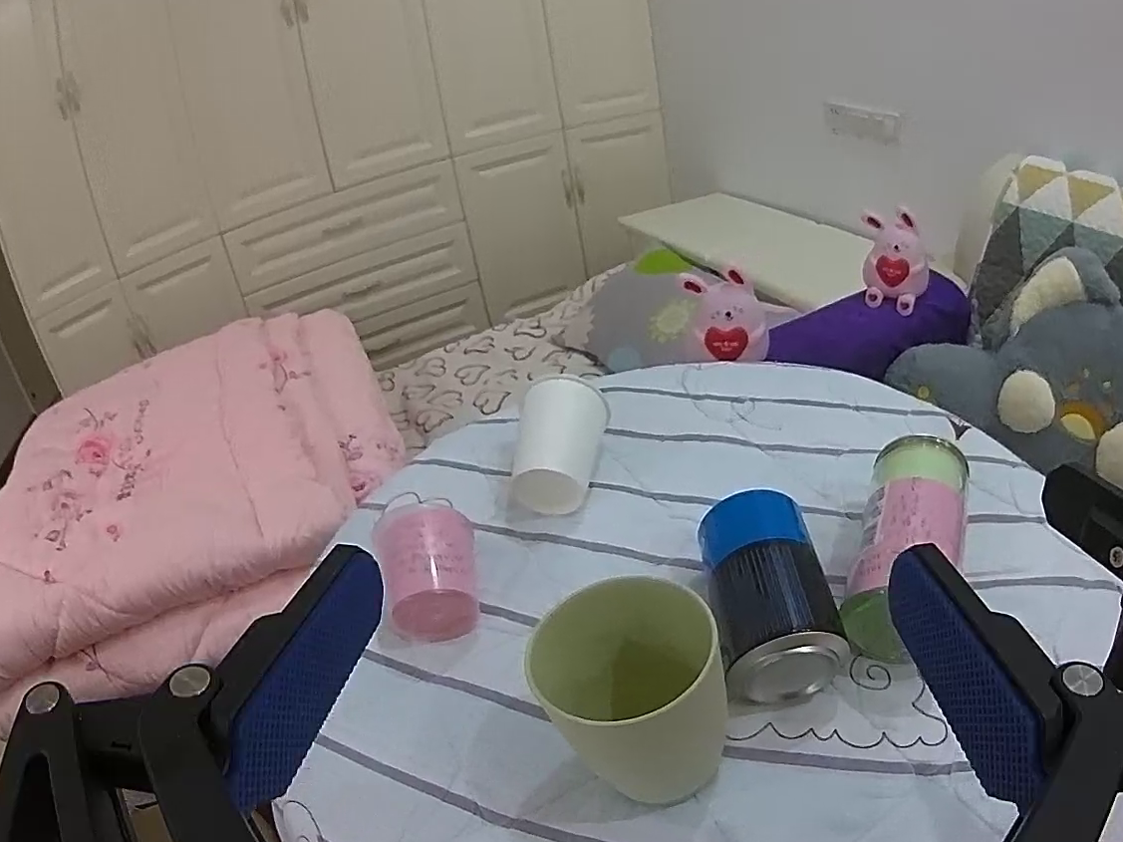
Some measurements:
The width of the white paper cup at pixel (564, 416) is 6 centimeters.
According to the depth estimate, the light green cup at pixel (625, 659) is 27 centimeters from the camera.
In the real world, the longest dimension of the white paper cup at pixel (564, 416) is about 10 centimeters.
